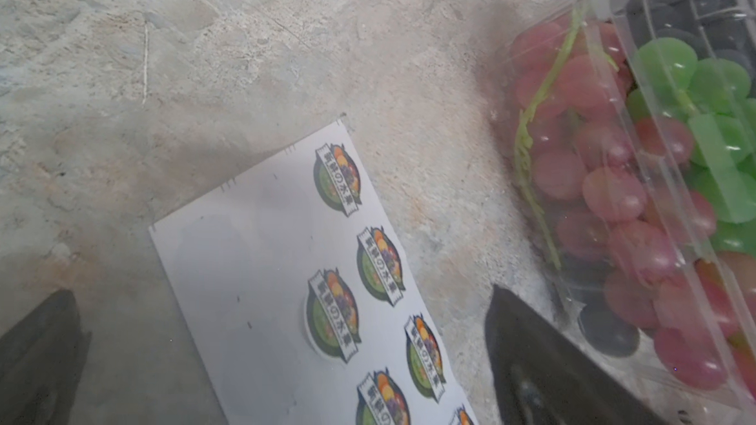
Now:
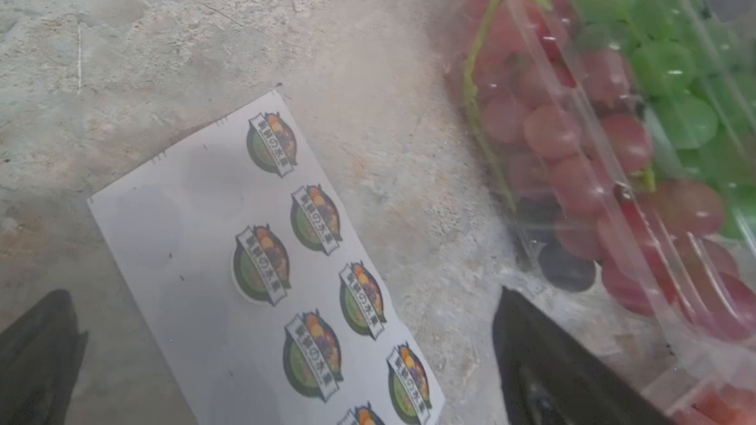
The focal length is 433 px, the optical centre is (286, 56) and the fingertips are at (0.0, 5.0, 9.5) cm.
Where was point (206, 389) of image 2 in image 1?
out of view
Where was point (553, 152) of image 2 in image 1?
[617, 215]
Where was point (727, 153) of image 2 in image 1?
out of view
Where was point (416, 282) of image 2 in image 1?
[468, 338]
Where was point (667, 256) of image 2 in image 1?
[722, 330]
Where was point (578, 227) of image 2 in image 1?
[634, 293]
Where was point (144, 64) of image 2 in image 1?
[212, 77]
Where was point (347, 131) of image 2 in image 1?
[406, 171]
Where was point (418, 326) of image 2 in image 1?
[470, 387]
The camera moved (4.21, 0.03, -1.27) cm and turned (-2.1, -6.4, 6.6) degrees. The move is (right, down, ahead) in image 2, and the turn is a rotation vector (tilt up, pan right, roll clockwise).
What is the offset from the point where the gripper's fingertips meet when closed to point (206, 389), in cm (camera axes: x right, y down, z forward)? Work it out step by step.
In image 1: out of view, so can't triangulate
Estimated depth ≈ 12.5 cm
Right of the camera ≈ -2.3 cm
Down from the camera ≈ 9.0 cm
From the fingertips = (right, down, depth) - fingertips = (-2.3, 9.0, 12.5) - (0.0, 5.0, 9.5) = (-2.3, 4.0, 3.0) cm
Would closing now pinch that exact spot? no
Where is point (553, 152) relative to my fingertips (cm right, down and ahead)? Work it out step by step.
In image 1: (617, 215)
Lens distortion: small
Corrected for the turn = (617, 215) rotated by (2.1, 6.4, -6.6) degrees = (714, 167)
Shift in x = 714 - 553 = 161 px
Pixels from centre = 714 - 286 = 428 px
Depth = (focal length × move right - pixels from centre × move ahead) / shift = (433 × 4.21 - 428 × (-1.27)) / 161 = (1822.93 - (-543.56)) / 161 = 2366.49 / 161 = 14.7 cm
Right of the camera ≈ 9.1 cm
Down from the camera ≈ 3.1 cm
From the fingertips = (right, down, depth) - fingertips = (9.1, 3.1, 14.7) - (0.0, 5.0, 9.5) = (9.1, -1.9, 5.2) cm
Would closing now pinch that exact spot? no
